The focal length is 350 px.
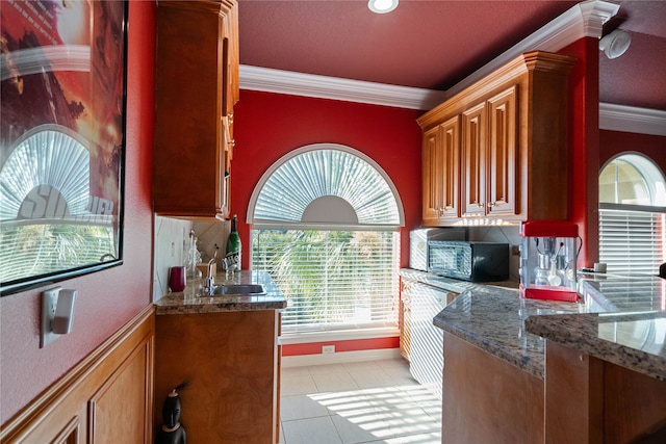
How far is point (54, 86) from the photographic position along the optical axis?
729mm

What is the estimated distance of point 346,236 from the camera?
3.51 meters

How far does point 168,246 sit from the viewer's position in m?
2.03

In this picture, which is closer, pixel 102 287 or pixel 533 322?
pixel 533 322

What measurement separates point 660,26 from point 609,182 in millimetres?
2309

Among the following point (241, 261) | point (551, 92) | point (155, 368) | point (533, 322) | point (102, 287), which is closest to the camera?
point (533, 322)

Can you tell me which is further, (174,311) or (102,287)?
(174,311)

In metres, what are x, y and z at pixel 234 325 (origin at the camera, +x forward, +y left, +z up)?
(1.77, 0.50, -0.53)

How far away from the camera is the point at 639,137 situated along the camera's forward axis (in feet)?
14.0

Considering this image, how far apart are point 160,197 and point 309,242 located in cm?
185

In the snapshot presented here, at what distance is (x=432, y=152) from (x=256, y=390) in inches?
105

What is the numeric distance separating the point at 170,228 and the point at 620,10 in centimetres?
315

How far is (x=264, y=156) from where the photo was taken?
10.7ft

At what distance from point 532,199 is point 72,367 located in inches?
97.3

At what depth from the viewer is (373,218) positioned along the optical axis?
358cm

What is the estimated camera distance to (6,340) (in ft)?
2.00

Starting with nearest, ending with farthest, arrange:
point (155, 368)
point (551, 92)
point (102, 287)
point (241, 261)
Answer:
point (102, 287), point (155, 368), point (551, 92), point (241, 261)

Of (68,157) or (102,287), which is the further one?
(102,287)

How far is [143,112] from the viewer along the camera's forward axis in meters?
1.46

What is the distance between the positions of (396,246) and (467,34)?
1.98 metres

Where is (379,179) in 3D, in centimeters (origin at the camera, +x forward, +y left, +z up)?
(359, -48, 44)

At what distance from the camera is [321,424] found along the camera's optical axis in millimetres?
2363

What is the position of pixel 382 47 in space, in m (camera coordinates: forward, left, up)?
(2.75, -0.39, 1.39)
